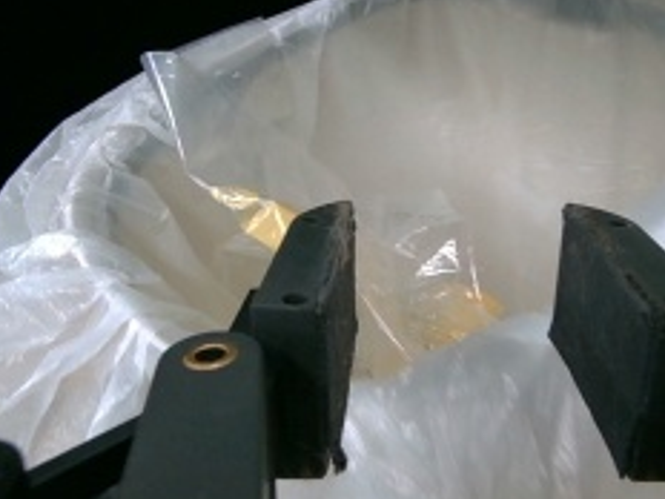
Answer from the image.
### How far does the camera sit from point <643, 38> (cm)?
about 21.3 cm

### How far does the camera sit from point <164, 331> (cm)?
about 14.7 cm

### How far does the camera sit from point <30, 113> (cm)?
about 79.0 cm

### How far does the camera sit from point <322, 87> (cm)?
about 26.8 cm

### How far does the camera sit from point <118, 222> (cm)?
about 20.2 cm

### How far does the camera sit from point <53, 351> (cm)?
about 15.0 cm

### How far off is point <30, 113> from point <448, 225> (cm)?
about 66.5 cm

